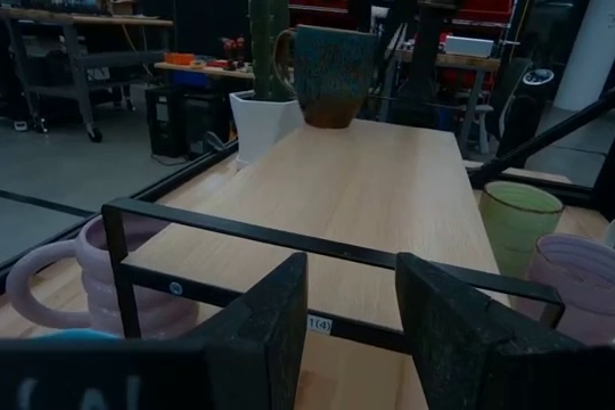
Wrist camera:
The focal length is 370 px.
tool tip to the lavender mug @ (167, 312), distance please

About 6.6 inches.

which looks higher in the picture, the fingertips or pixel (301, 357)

The fingertips.

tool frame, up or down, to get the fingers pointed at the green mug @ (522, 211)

Down.

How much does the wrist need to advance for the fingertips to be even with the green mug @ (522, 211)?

About 11.2 inches.

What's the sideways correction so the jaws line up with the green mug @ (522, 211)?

Right 8.2 inches.

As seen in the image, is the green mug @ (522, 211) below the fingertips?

No.

